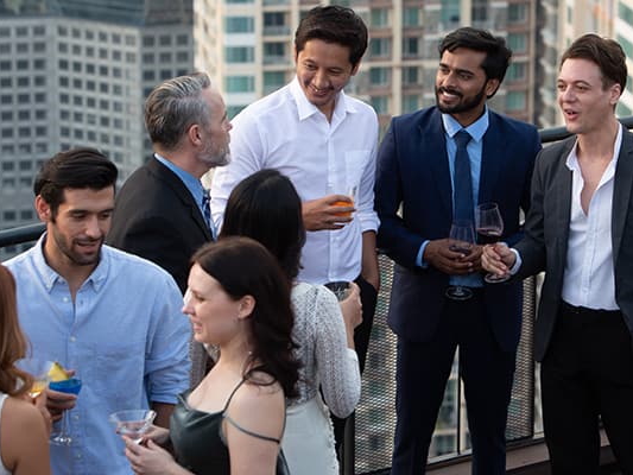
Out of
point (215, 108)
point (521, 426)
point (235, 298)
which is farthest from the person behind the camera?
point (521, 426)

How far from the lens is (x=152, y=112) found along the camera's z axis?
12.5 feet

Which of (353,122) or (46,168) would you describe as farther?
(353,122)

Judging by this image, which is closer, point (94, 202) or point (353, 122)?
point (94, 202)

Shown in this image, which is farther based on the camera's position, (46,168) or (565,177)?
(565,177)

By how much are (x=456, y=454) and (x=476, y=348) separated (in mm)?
740

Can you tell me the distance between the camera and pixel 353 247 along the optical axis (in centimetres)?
431

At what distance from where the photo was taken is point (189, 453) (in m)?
2.96

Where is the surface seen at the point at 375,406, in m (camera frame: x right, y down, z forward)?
(0.19, 0.55, 4.81)

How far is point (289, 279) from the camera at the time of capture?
126 inches

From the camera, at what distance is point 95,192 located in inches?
133

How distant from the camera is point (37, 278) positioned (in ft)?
11.3

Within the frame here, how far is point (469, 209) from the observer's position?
432 cm

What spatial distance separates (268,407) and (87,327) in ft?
2.35

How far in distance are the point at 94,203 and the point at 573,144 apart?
1454 millimetres

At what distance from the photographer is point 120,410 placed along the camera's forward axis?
3.48 m

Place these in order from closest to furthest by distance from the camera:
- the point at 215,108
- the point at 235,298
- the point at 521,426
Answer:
the point at 235,298, the point at 215,108, the point at 521,426

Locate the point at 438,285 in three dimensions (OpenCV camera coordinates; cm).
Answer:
(36, 14, 432)

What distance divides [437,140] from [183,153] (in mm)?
877

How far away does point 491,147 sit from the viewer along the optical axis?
4.32 meters

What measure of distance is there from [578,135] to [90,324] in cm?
151

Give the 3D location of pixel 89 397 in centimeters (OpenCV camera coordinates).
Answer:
(-53, 37, 346)

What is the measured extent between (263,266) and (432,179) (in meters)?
1.42
